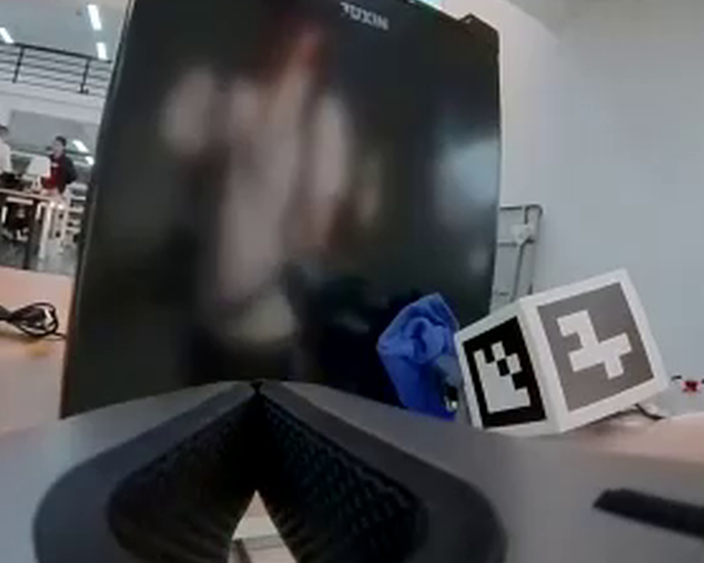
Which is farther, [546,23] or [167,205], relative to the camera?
[546,23]

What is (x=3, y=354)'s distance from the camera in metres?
0.388

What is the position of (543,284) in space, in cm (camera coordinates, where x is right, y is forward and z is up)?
(129.8, 260.5, -4.9)

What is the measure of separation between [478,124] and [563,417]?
0.321 m

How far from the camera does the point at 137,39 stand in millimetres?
217

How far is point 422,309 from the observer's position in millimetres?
346

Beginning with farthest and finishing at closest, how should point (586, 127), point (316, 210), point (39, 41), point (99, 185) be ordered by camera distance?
1. point (39, 41)
2. point (586, 127)
3. point (316, 210)
4. point (99, 185)

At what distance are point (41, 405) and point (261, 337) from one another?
270 mm

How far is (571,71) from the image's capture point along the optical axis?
233.9 centimetres

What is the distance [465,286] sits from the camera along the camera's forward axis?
0.412 m

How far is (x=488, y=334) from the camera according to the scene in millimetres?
214

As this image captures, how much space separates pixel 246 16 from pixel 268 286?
225mm

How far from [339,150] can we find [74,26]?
6129 mm

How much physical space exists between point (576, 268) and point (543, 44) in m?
1.637

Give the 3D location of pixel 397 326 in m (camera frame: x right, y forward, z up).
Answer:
(0.039, 0.342, -0.039)

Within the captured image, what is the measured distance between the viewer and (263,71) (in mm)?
268

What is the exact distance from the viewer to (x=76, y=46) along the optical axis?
3.795 meters

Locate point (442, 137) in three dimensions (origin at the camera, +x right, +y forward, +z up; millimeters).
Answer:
(95, 369, 140)

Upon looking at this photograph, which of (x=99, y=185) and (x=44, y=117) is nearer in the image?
(x=99, y=185)

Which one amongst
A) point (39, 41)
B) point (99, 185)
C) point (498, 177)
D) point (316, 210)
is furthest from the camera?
point (39, 41)

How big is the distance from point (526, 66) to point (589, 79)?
1.836 feet

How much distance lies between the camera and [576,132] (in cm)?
237.3

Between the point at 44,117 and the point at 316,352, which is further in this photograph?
the point at 44,117
